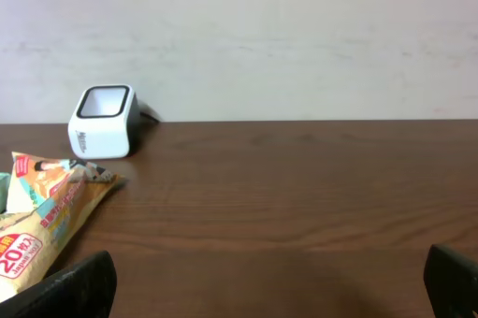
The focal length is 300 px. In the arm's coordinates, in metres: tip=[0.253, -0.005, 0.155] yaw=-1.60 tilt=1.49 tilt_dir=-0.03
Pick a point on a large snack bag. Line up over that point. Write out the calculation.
Large snack bag: pixel (34, 220)
Spot straight below the gripper: below the image
Gap right in the image ~ -0.219 m
Gap up in the image ~ 0.154 m
Image right, in the arm's axes = (cos(yaw), sin(yaw)) = (cos(-1.60), sin(-1.60)) = (-0.029, -1.000)
Image up, in the arm's axes = (-sin(yaw), cos(yaw)) = (1.000, -0.029)
Move = gap right * image right + gap up * image up = -0.219 * (-0.029, -1.000) + 0.154 * (1.000, -0.029) = (0.160, 0.215) m
Target = tip + move = (0.253, -0.005) + (0.160, 0.215) = (0.413, 0.210) m
Distance to move = sqrt(0.160**2 + 0.215**2) = 0.268 m
Lined up before moving (within 0.02 m)? 0.268 >= 0.02, so no
